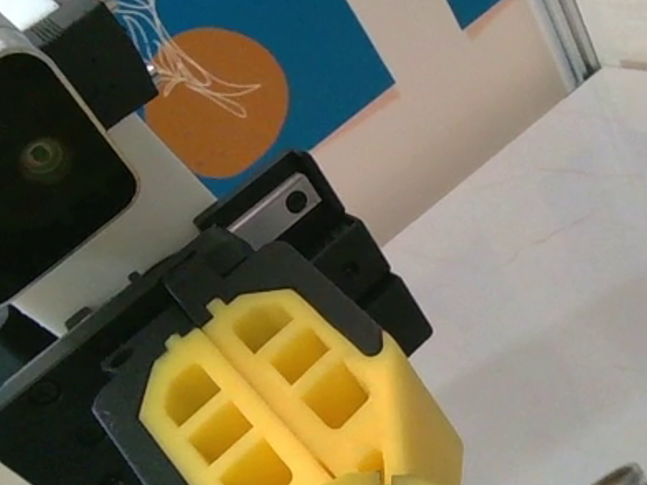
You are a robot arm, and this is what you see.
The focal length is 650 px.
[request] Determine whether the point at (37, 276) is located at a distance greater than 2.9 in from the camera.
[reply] Yes.
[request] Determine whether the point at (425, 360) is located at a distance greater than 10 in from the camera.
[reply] Yes.
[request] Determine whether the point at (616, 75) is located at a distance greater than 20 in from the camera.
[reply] Yes.
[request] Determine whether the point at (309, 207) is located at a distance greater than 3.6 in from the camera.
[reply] Yes.
